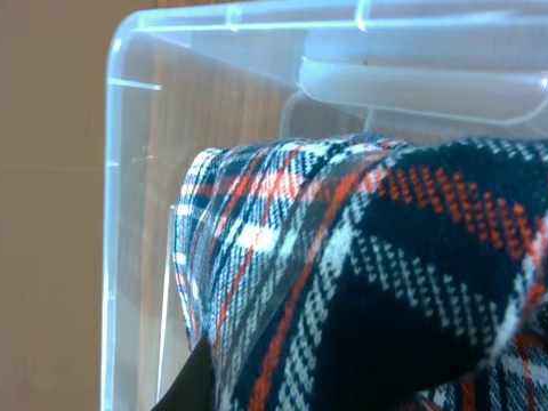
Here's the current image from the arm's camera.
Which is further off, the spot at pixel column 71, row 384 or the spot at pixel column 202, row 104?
My answer is the spot at pixel column 71, row 384.
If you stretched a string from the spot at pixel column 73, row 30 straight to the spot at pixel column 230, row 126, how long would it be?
Just about 19.9 cm.
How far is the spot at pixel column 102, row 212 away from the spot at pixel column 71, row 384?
It's about 19.7 cm.
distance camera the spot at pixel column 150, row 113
Close to 19.3 cm.
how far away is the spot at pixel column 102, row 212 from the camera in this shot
Around 37.7 cm.
